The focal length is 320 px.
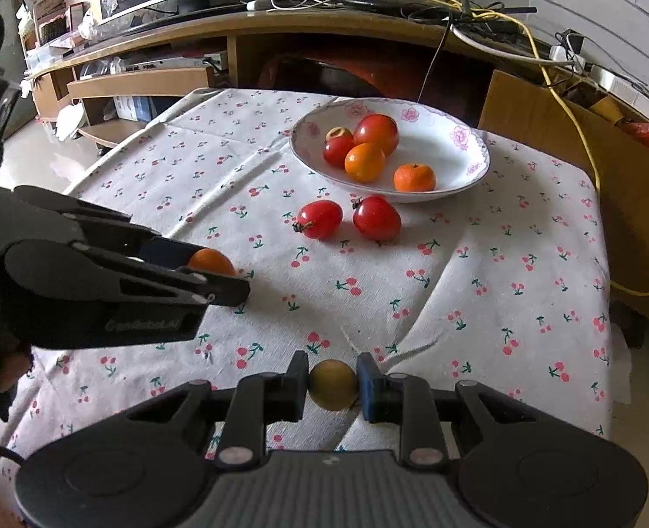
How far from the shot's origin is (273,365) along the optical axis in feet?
0.57

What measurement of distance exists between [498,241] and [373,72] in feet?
1.11

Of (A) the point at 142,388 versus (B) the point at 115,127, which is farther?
(B) the point at 115,127

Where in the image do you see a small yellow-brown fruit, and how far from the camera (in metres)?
(332, 385), 0.125 metres

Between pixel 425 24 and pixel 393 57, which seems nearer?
pixel 425 24

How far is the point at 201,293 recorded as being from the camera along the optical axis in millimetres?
146

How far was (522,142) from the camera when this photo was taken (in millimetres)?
327

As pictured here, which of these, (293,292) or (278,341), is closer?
(278,341)

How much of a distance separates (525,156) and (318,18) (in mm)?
320

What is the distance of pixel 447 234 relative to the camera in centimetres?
23.3

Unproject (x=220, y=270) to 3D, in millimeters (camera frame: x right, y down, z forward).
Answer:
(-61, 3, 185)

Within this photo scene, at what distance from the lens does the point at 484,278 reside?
0.21 m

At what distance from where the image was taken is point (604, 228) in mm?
312

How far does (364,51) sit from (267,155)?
1.008ft

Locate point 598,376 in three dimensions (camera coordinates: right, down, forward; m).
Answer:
(0.183, 0.071, 0.148)

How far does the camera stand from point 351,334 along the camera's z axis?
0.18 meters

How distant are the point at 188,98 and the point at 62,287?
45.8 centimetres

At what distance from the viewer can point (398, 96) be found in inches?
17.01
